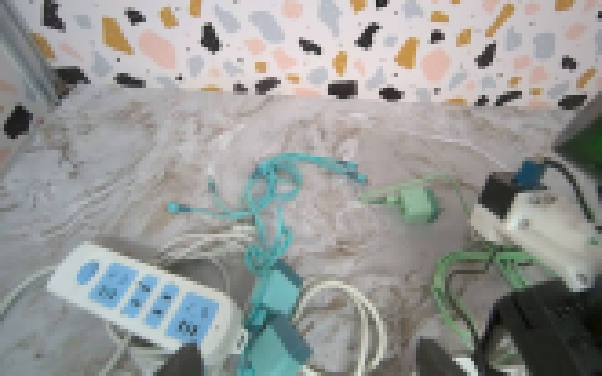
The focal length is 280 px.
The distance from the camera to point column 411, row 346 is 27.4 centimeters.
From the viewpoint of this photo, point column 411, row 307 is 29.8 centimeters away.
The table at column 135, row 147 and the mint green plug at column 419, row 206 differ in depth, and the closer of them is the mint green plug.
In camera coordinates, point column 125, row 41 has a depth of 48.5 centimeters.
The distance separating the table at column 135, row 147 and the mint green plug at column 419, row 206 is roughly 41.4 centimeters.
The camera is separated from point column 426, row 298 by 30.5 centimeters.
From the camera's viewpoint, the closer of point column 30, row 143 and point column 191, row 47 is point column 30, row 143.
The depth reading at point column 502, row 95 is 56.8 centimeters.
